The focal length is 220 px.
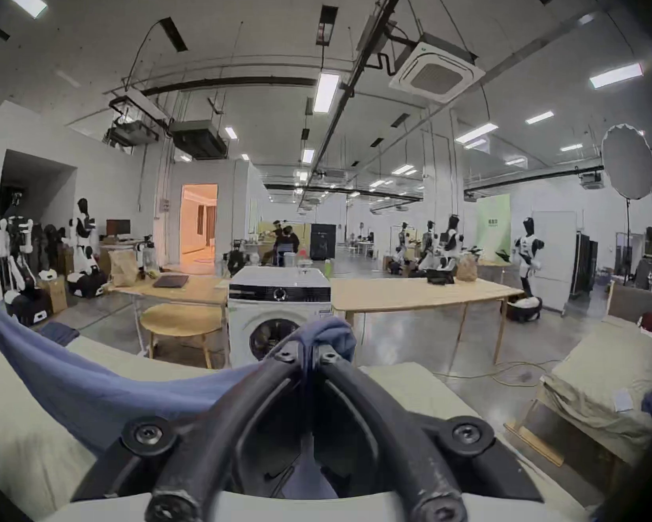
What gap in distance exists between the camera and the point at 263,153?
25.057ft

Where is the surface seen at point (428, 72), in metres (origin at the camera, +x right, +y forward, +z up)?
(1.383, 1.987, 2.347)

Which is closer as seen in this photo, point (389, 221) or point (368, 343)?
point (368, 343)

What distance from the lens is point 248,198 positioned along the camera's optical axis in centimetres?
599.1

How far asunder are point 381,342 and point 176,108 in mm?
6957

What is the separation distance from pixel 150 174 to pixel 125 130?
4.819 feet

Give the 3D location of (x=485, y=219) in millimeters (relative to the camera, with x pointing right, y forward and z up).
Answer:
(3513, 4093, 823)

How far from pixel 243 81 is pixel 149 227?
425.6cm

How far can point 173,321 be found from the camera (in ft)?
4.550

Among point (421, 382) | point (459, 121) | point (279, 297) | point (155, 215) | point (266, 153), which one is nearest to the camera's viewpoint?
point (421, 382)

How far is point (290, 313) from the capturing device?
121.7 centimetres

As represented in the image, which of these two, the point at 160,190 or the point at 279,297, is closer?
the point at 279,297

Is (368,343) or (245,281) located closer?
(245,281)

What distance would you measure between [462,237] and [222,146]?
6042 millimetres

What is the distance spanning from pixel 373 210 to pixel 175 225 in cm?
655.7

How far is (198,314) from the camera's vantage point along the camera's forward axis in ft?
5.235

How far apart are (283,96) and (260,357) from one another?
667.2cm

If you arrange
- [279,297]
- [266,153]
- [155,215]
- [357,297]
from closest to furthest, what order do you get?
[279,297], [357,297], [155,215], [266,153]

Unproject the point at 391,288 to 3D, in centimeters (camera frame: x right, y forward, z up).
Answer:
(50.1, 166.9, -21.3)

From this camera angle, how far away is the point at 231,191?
560.0 centimetres

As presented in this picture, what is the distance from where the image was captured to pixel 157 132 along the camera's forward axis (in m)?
4.077

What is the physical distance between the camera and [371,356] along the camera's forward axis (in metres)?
2.113

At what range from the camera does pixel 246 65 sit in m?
2.861
